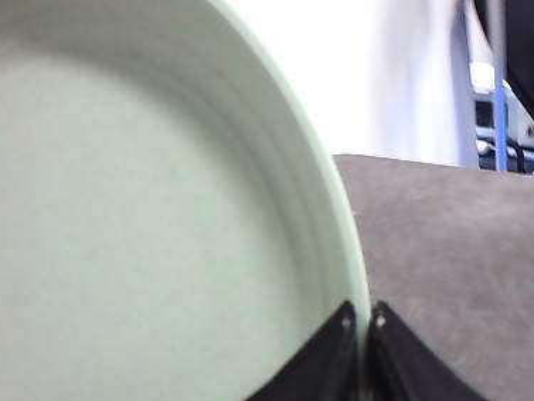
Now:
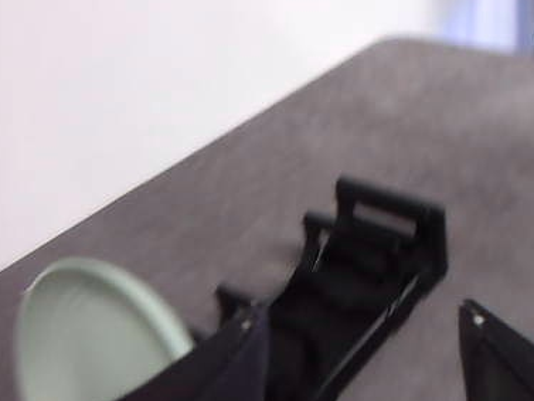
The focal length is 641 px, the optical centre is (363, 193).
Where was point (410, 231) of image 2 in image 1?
hidden
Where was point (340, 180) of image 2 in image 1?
hidden
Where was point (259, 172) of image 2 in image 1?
hidden
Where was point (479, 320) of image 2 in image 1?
on the gripper
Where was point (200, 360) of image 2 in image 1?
on the gripper
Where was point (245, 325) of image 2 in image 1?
on the gripper
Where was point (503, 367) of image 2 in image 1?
on the gripper
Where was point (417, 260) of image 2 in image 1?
out of view
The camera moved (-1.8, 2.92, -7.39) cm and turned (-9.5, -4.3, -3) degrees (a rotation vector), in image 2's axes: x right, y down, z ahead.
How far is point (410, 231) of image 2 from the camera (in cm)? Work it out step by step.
Match in image 1: hidden, so can't triangulate
Depth by eye ≈ 63.3 cm
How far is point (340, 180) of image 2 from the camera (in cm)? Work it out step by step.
Match in image 1: hidden, so can't triangulate
Depth by eye ≈ 63.4 cm
